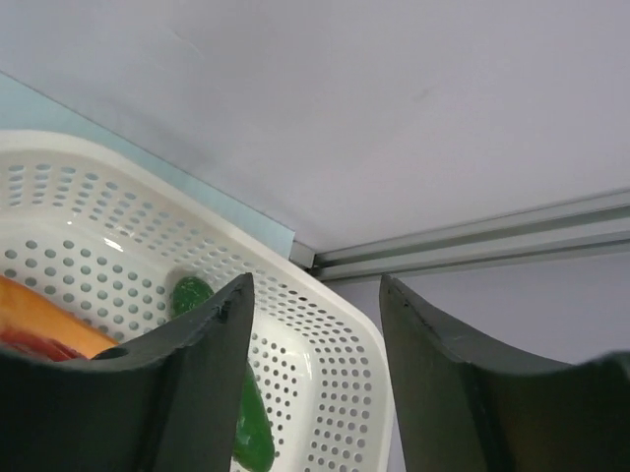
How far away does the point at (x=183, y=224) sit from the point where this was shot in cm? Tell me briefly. Close to 25.9 centimetres.
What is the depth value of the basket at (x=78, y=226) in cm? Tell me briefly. About 27.2 centimetres.
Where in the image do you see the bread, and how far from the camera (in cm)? I don't see any bread in this image.
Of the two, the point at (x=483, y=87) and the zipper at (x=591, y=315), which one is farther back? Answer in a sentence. The camera can't see the zipper from here.
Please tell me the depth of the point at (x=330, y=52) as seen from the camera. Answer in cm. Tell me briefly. Looks like 20.4 centimetres.
